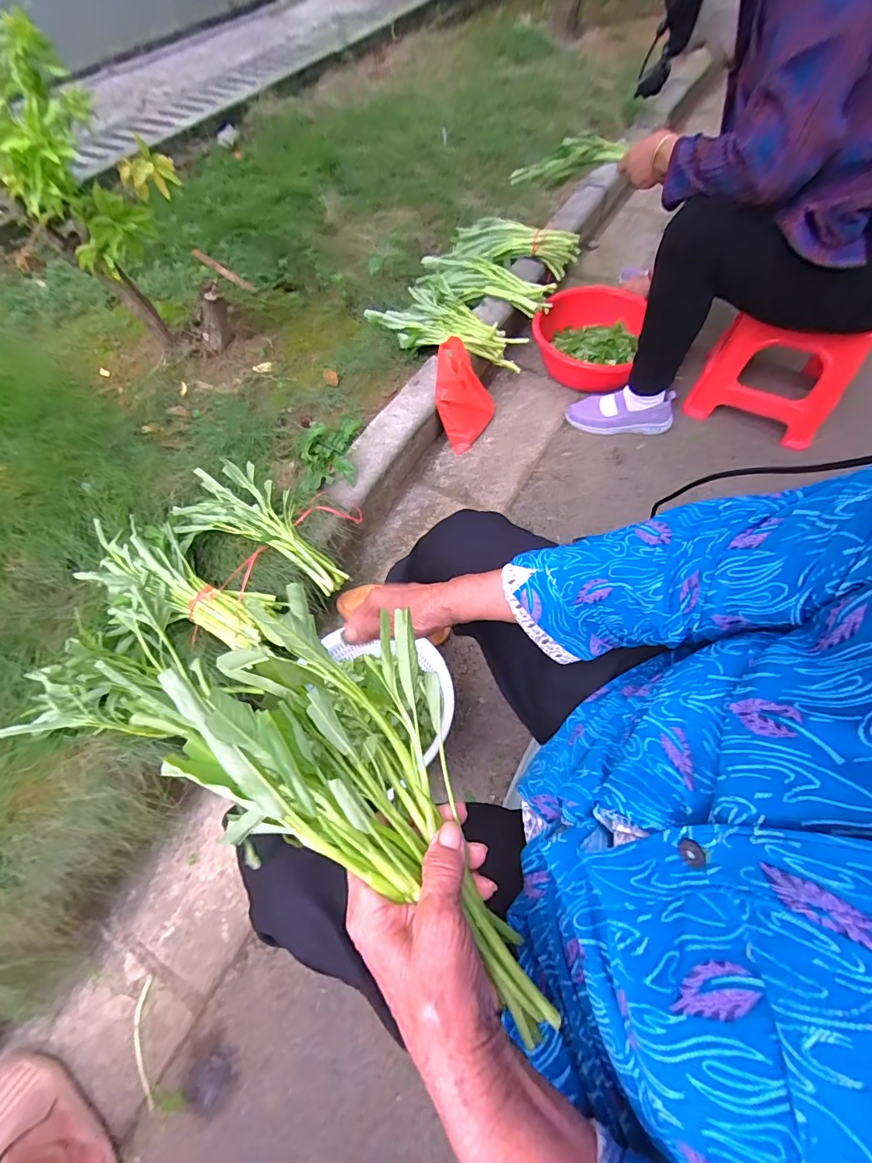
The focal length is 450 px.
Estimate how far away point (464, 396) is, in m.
1.027
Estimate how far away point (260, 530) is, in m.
0.807
